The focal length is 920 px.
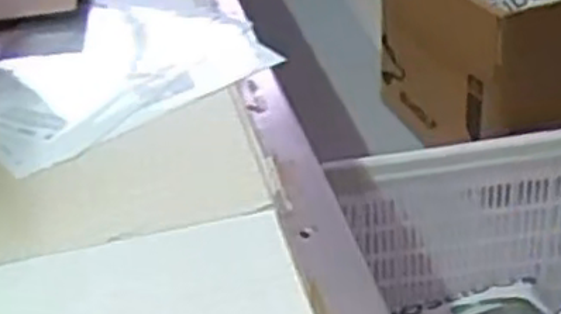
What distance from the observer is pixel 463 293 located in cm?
170.4

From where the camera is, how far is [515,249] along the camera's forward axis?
1.69 meters

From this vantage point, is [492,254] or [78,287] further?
[492,254]

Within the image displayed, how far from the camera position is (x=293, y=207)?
28.61 inches

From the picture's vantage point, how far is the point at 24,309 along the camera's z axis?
62.7 centimetres

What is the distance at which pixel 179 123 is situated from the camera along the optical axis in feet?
2.70

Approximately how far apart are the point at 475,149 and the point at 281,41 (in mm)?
851

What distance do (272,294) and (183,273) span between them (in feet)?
0.23

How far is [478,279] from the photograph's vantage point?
5.561 feet

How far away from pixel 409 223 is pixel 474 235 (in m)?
0.13

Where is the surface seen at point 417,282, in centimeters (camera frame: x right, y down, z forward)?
(24.6, 22.5, 167.1)

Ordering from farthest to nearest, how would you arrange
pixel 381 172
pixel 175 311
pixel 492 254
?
1. pixel 492 254
2. pixel 381 172
3. pixel 175 311

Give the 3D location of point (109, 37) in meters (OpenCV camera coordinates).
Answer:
(-0.199, -0.139, 1.052)

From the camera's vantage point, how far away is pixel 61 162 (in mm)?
795

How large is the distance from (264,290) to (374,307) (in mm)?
79

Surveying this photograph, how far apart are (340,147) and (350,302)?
1752 millimetres

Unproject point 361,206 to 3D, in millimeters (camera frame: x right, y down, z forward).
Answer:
(136, 83, 1561)

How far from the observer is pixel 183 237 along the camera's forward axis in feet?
2.33

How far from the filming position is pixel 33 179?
2.576 ft

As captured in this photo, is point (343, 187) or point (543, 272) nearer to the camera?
point (343, 187)

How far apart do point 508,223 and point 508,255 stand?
0.07 meters

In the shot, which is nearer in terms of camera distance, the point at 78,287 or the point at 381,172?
the point at 78,287

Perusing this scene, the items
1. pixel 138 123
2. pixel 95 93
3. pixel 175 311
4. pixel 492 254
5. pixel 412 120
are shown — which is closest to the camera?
pixel 175 311
